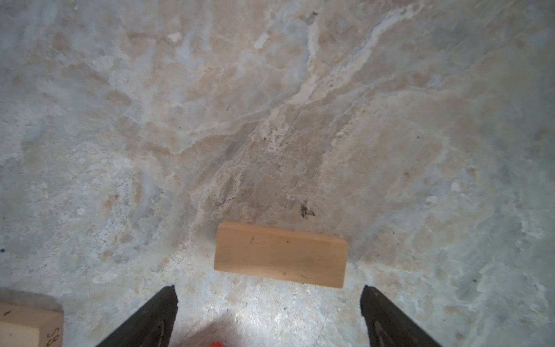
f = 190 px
sensor-to-point <65, 299> distance - 13 centimeters
the tan bar at <281, 255> depth value - 11 centimeters
the floor at <270, 104> range from camera - 12 centimeters
range to point <57, 85> - 13 centimeters
distance the floor at <270, 104> to point <52, 217> - 16 centimeters
